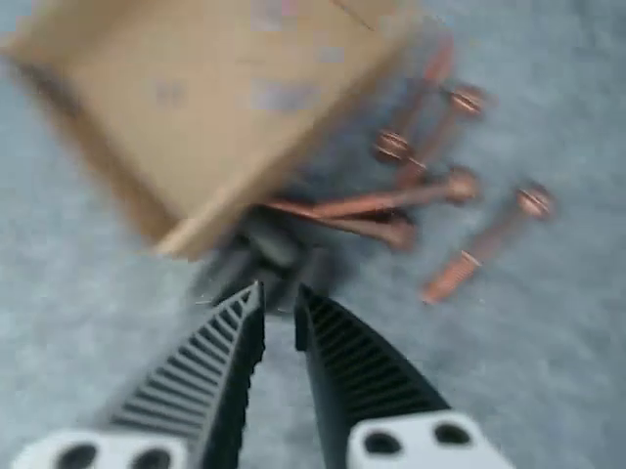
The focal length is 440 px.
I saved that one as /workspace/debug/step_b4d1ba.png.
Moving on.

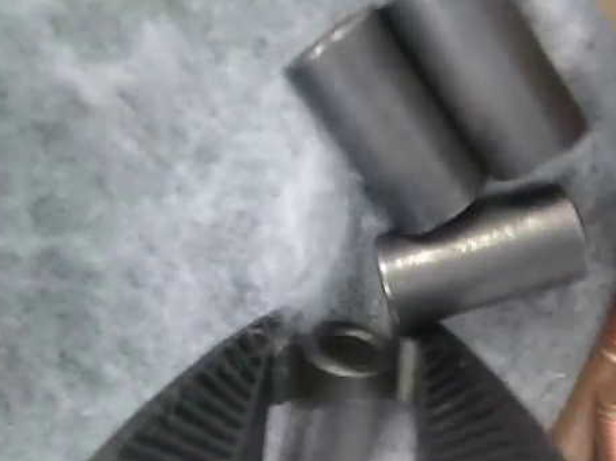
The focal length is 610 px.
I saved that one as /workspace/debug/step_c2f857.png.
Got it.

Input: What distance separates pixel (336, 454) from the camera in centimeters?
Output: 11.8
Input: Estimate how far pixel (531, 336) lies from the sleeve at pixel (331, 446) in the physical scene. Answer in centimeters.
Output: 4.6
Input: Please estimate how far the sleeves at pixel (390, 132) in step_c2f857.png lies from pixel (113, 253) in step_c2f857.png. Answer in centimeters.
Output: 6.1
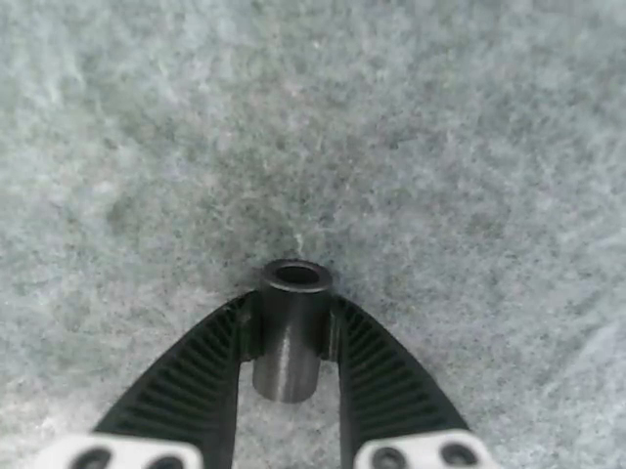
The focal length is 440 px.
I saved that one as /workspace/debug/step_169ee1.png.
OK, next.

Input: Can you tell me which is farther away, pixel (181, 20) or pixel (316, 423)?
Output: pixel (316, 423)
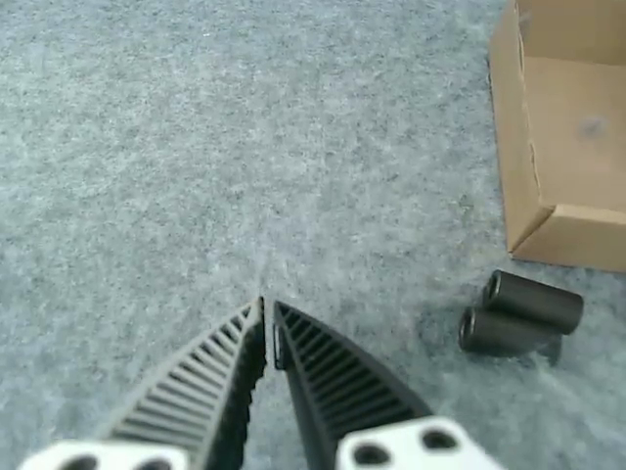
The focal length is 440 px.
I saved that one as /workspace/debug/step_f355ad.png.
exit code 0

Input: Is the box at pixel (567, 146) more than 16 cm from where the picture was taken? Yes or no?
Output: yes
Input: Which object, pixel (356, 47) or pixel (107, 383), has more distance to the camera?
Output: pixel (356, 47)
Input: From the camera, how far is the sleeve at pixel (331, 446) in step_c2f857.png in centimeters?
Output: 11.8
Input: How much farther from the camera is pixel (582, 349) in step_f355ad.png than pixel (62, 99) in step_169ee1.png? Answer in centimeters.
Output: 9.4
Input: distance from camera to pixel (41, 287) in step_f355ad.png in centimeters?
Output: 22.4
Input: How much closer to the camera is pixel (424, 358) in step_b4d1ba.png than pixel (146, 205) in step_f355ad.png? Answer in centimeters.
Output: 3.8
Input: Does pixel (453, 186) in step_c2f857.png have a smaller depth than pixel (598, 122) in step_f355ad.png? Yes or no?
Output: yes
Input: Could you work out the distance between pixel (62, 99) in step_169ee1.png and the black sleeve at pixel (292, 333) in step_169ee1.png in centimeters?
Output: 8.2
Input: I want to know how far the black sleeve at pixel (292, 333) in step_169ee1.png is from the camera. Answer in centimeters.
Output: 11.0
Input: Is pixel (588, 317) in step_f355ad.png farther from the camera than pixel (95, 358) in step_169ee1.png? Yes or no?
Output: yes
